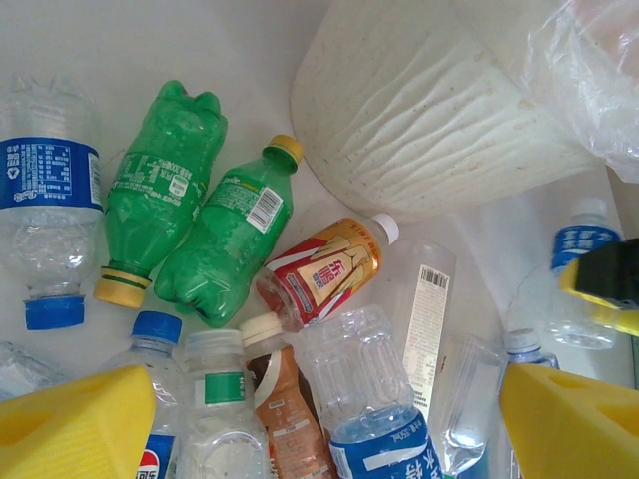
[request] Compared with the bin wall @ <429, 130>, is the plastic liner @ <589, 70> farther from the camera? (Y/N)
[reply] N.
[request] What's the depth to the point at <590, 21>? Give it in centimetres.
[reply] I'd say 15.4 centimetres.
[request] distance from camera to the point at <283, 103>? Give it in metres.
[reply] 0.382 metres, roughly.
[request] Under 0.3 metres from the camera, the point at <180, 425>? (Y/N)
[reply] Y.
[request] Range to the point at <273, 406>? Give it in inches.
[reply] Around 10.6 inches.
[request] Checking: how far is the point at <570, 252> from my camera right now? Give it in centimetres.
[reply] Depth: 42.9 centimetres.
